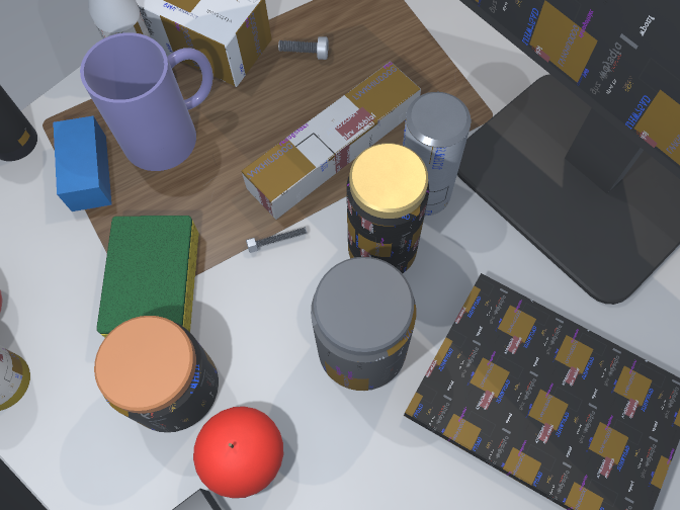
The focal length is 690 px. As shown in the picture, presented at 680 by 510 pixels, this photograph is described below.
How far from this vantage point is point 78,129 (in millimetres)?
667

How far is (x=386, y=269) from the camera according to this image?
50.7cm

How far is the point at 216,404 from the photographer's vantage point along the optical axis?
0.60 m

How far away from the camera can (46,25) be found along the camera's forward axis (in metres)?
1.68

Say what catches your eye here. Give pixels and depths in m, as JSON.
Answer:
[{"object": "block", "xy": [81, 164], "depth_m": 0.653}, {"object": "mug", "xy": [151, 115], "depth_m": 0.610}, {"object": "jar", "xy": [156, 373], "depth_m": 0.516}]

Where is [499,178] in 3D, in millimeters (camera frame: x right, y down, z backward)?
(157, -75, -668)

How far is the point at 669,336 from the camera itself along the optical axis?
61.3cm

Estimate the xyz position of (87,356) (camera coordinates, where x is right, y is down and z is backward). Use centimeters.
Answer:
(-22.1, 8.9, -62.0)

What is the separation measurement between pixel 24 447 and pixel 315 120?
1.253 ft

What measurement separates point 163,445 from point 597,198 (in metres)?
0.46

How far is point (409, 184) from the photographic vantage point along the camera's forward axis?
517 millimetres

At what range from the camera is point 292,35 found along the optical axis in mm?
751

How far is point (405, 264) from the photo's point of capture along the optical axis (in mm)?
618

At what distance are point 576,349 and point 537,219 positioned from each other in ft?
0.43

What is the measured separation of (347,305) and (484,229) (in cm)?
21.9
